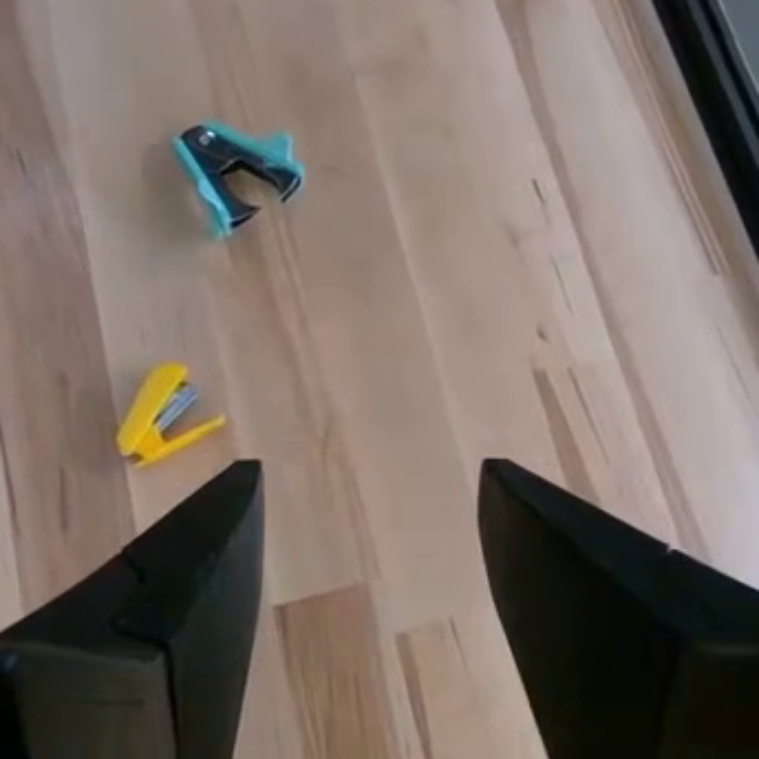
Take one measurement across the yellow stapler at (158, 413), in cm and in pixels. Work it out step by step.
True span: about 3.4 cm
Opposite edges: (117, 437), (196, 393)
Apparent span = sqrt((196 - 117)^2 + (437 - 393)^2) = 90 px
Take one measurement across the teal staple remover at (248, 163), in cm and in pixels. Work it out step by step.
True span: about 4.5 cm
Opposite edges: (196, 187), (293, 144)
Apparent span = sqrt((293 - 196)^2 + (187 - 144)^2) = 106 px
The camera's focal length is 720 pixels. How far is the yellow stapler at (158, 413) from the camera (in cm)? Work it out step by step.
Distance from the camera = focal length * true span / apparent span = 720 * 3.4 / 90 = 27.2 cm
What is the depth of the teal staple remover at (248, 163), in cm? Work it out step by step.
Distance from the camera = focal length * true span / apparent span = 720 * 4.5 / 106 = 30.6 cm
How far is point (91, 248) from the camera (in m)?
0.299
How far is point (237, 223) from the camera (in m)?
0.293
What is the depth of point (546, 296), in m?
0.331
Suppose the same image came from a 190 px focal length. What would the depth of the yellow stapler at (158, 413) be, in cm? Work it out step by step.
Distance from the camera = focal length * true span / apparent span = 190 * 3.4 / 90 = 7.2 cm
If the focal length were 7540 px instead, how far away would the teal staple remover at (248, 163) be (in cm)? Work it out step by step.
Distance from the camera = focal length * true span / apparent span = 7540 * 4.5 / 106 = 320.1 cm
